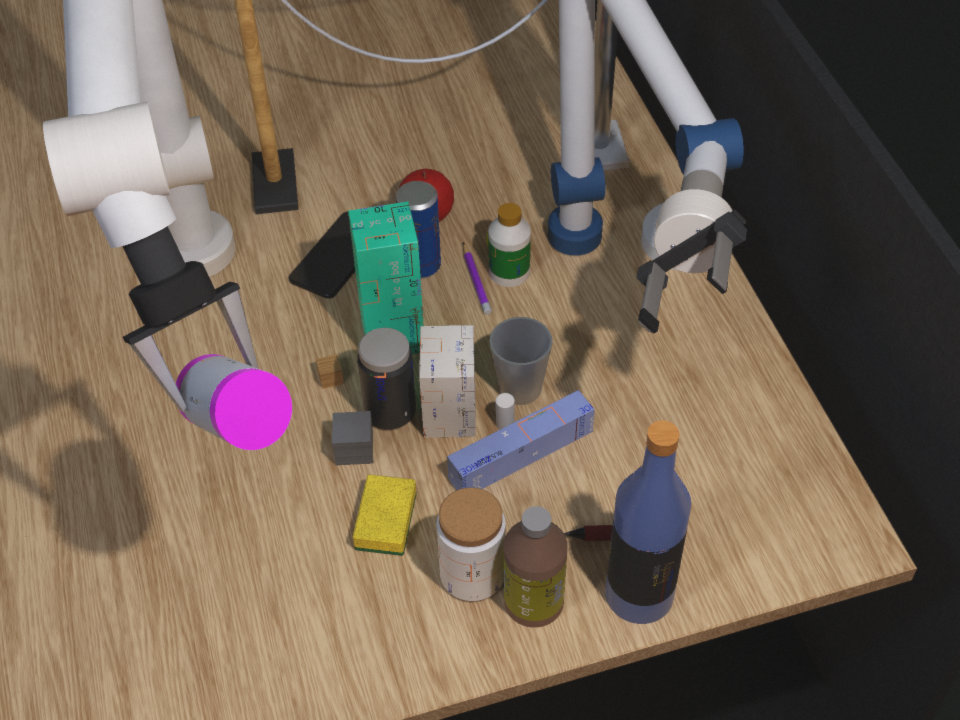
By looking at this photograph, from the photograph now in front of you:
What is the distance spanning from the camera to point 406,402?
1.664 meters

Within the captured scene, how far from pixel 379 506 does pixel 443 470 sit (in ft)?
0.338

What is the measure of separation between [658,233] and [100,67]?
1.857ft

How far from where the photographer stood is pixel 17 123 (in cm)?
206.0

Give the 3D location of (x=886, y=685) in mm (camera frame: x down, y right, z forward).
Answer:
(471, 588, 2017)

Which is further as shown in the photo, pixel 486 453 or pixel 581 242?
pixel 581 242

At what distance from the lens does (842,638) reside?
2.136m

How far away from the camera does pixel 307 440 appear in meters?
1.688

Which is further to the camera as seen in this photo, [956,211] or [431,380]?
[956,211]

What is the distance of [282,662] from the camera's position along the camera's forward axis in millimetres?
1502

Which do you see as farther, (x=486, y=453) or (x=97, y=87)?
(x=486, y=453)

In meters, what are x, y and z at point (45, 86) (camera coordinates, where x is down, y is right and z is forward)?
(-0.414, -0.658, 2.113)

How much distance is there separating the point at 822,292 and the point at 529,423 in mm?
516

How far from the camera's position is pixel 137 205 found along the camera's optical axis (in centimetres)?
119.2

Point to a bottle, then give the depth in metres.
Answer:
(509, 247), 1.783 metres

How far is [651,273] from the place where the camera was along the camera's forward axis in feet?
4.681

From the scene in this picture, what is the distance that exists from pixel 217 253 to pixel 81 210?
64.7cm

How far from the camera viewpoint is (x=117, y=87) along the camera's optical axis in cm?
121.1
